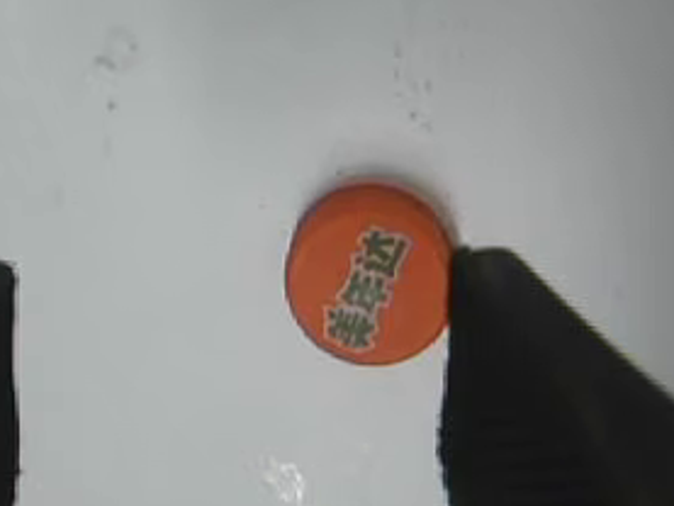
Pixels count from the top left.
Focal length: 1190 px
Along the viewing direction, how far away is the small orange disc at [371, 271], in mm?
Depth: 212 millimeters.

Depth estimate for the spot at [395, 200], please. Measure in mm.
That's 210 millimeters.

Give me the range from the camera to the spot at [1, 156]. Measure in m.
Close to 0.218 meters.

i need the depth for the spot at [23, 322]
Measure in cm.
Maybe 23.0 centimeters.

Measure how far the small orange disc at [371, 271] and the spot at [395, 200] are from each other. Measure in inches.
Around 0.5 inches.

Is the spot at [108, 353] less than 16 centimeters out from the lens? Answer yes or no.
no

